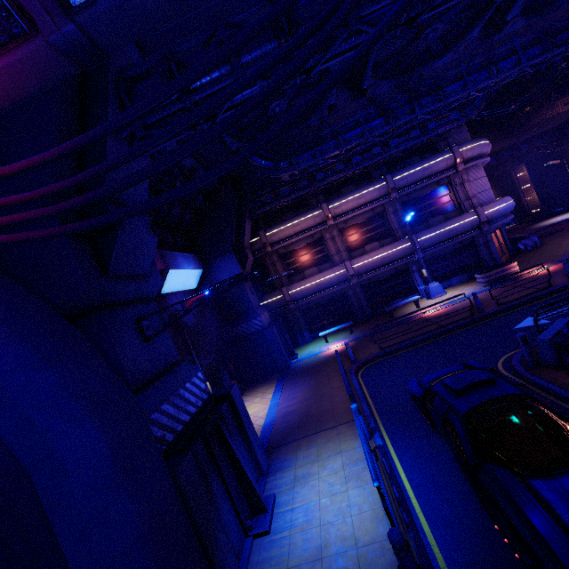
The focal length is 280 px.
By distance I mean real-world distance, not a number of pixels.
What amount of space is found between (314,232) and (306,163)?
7.86m

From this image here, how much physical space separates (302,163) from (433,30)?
6.73 meters

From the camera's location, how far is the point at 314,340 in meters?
22.3

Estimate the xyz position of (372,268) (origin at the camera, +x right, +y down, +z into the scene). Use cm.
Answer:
(649, -115, 2109)

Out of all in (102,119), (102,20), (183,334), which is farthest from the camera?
(183,334)

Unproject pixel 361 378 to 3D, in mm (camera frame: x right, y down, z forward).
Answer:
(3461, 4222, 12805)

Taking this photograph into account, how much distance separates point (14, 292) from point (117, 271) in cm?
201

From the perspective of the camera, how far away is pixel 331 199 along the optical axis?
2188 centimetres

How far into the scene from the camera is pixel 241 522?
6484 millimetres

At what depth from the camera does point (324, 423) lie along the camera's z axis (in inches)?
394

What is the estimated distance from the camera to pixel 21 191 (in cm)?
558

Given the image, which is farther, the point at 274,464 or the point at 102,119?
the point at 274,464

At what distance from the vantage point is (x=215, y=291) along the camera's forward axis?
6.75 meters

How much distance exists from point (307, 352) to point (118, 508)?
1638cm

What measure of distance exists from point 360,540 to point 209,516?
115 inches

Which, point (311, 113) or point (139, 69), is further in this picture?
point (311, 113)

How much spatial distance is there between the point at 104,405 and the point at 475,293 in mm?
15561

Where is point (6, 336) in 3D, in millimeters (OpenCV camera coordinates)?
(-3824, 716, 3916)

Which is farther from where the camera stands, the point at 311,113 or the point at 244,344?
the point at 244,344

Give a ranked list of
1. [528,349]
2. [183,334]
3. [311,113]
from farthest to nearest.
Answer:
[183,334] → [311,113] → [528,349]

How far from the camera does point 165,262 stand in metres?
13.6

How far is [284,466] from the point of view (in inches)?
338

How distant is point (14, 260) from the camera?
18.6 ft
